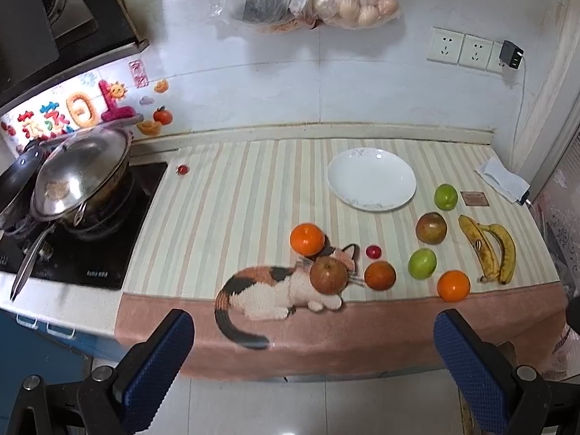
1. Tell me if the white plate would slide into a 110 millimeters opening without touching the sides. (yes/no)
no
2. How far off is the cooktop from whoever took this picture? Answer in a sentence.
It's roughly 580 millimeters from the lens.
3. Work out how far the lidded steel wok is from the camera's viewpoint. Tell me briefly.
Approximately 490 millimeters.
